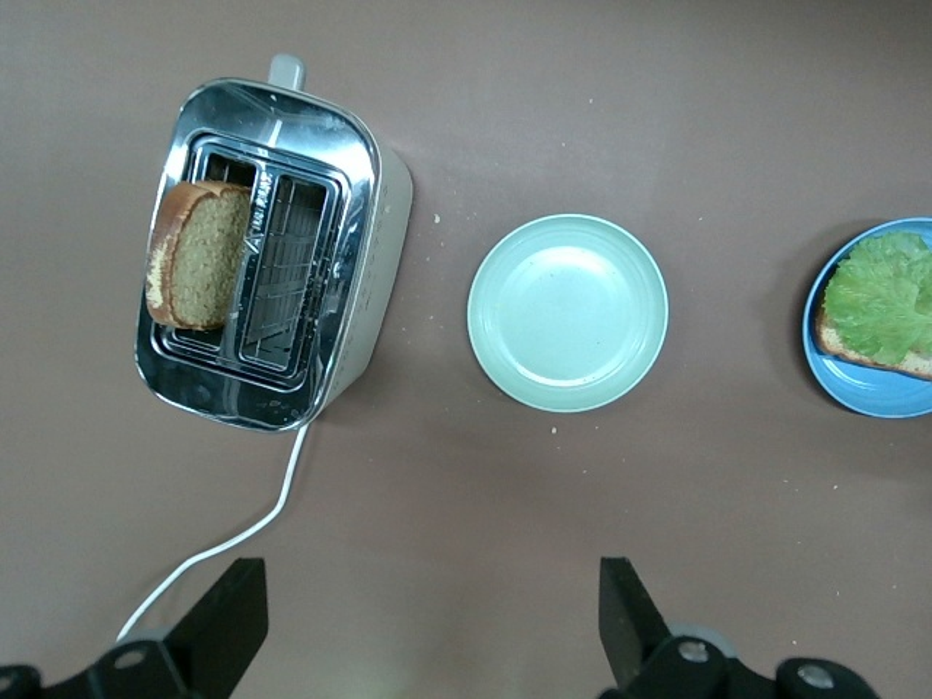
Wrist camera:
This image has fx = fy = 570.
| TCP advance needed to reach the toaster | 25.1 centimeters |
